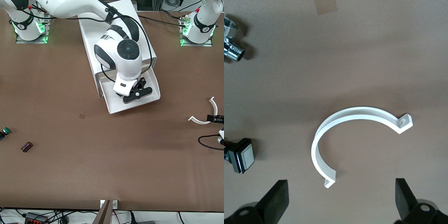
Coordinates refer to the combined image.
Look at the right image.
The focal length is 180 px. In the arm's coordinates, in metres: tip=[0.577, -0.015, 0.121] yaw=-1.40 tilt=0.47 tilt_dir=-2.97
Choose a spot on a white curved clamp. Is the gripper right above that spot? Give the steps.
White curved clamp: pixel (353, 114)
Spot straight below the gripper: (346, 117)
Gap right in the image ≈ 0.010 m
Gap up in the image ≈ 0.002 m
Image right, in the arm's axes = (cos(yaw), sin(yaw)) = (cos(-1.40), sin(-1.40)) = (0.170, -0.985)
Image up, in the arm's axes = (-sin(yaw), cos(yaw)) = (0.985, 0.170)
Move = gap right × image right + gap up × image up = 0.010 × (0.170, -0.985) + 0.002 × (0.985, 0.170) = (0.004, -0.010) m
Target = tip + move = (0.577, -0.015) + (0.004, -0.010) = (0.581, -0.025) m
Length of the move = √(0.004² + (-0.010)²) = 0.011 m
Lined up (within 0.02 m)? 0.011 < 0.02, so yes
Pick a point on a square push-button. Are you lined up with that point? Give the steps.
Square push-button: pixel (238, 155)
Spot straight below the gripper: (346, 117)
Gap right in the image ≈ -0.171 m
Gap up in the image ≈ -0.061 m
Image right, in the arm's axes = (cos(yaw), sin(yaw)) = (cos(-1.40), sin(-1.40)) = (0.170, -0.985)
Image up, in the arm's axes = (-sin(yaw), cos(yaw)) = (0.985, 0.170)
Move = gap right × image right + gap up × image up = -0.171 × (0.170, -0.985) + (-0.061) × (0.985, 0.170) = (-0.089, 0.158) m
Target = tip + move = (0.577, -0.015) + (-0.089, 0.158) = (0.488, 0.143) m
Length of the move = √((-0.089)² + 0.158²) = 0.181 m
Lined up (within 0.02 m)? 0.181 ≥ 0.02, so no
